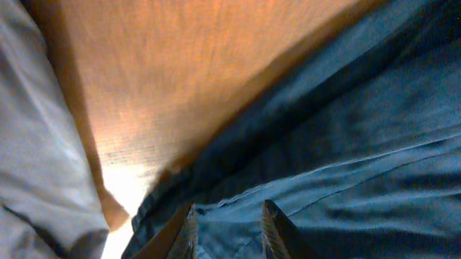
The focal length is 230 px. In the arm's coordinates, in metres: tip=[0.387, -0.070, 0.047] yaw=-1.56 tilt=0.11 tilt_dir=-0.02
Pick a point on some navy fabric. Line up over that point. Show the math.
Navy fabric: pixel (346, 144)
Going straight down, the gripper lands at: (229, 152)
Error right in the picture ≈ 0.068 m
Error up in the picture ≈ 0.010 m
Picture right, in the arm's axes = (cos(yaw), sin(yaw)) = (cos(-1.56), sin(-1.56)) = (0.011, -1.000)
Picture up, in the arm's axes = (-sin(yaw), cos(yaw)) = (1.000, 0.011)
Move = error right · picture right + error up · picture up = 0.068 · (0.011, -1.000) + 0.010 · (1.000, 0.011) = (0.011, -0.068) m
Target = tip + move = (0.387, -0.070) + (0.011, -0.068) = (0.398, -0.138) m
Distance to move = √(0.011² + (-0.068)²) = 0.069 m
Already lined up (within 0.02 m)? 0.069 ≥ 0.02, so no
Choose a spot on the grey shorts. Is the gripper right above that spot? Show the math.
Grey shorts: pixel (36, 144)
Going straight down, the gripper lands at: (229, 152)
Error right in the picture ≈ -0.113 m
Error up in the picture ≈ 0.009 m
Picture right, in the arm's axes = (cos(yaw), sin(yaw)) = (cos(-1.56), sin(-1.56)) = (0.011, -1.000)
Picture up, in the arm's axes = (-sin(yaw), cos(yaw)) = (1.000, 0.011)
Move = error right · picture right + error up · picture up = -0.113 · (0.011, -1.000) + 0.009 · (1.000, 0.011) = (0.008, 0.113) m
Target = tip + move = (0.387, -0.070) + (0.008, 0.113) = (0.395, 0.043) m
Distance to move = √(0.008² + 0.113²) = 0.113 m
Lined up (within 0.02 m)? 0.113 ≥ 0.02, so no
